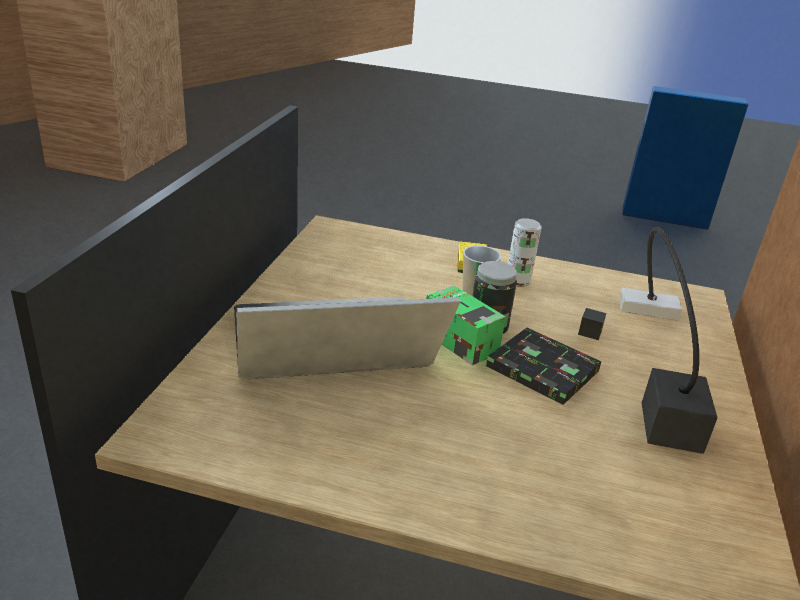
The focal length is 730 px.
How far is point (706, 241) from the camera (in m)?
3.352
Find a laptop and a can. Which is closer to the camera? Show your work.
Laptop: at (339, 335), depth: about 110.6 cm
Can: at (524, 249), depth: about 146.8 cm
Compare the depths: 110.6 < 146.8
Answer: laptop
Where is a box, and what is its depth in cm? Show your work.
Position in the image: (471, 327)
Endpoints: (446, 347), (476, 299)
Size in pixels = sqrt((476 - 446)^2 + (347 - 299)^2) = 57 px
Actual size: about 9.8 cm
Distance from the camera = focal length * actual size / size in pixels = 730 * 9.8 / 57 = 125.5 cm
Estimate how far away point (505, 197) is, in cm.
362.0
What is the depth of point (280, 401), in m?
1.137
